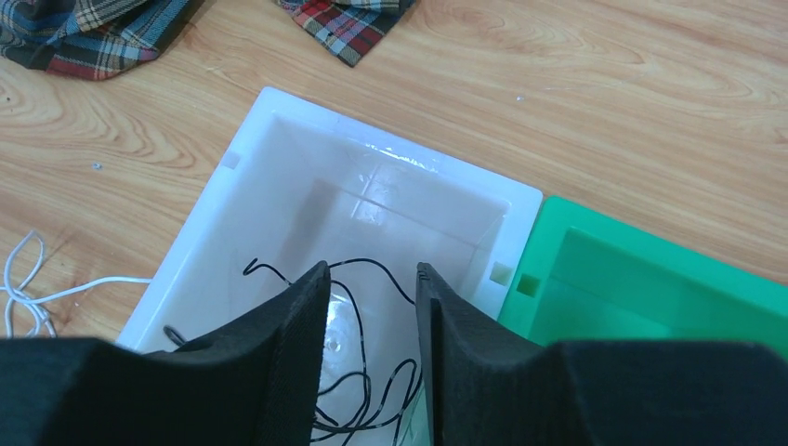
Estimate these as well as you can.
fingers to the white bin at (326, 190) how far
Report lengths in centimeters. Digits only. 9.2
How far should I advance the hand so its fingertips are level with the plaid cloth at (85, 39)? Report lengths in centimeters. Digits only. 16.7
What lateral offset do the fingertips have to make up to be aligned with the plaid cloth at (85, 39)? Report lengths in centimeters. left by 18.7
